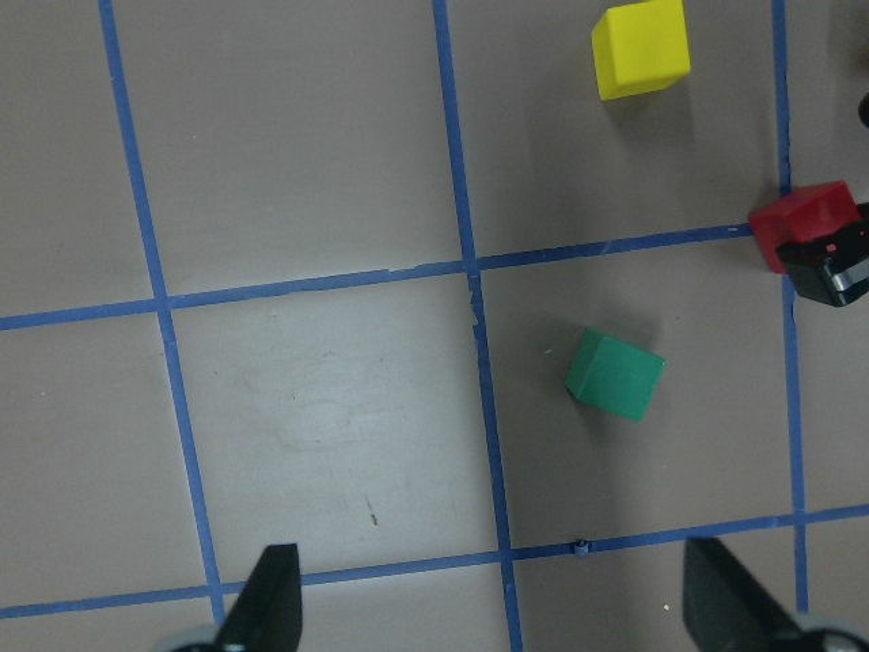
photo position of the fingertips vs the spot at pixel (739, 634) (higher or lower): higher
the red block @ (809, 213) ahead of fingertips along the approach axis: 28.1 cm
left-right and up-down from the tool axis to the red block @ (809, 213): 23.7 cm right / 10.4 cm up
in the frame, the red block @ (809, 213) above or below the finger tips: above
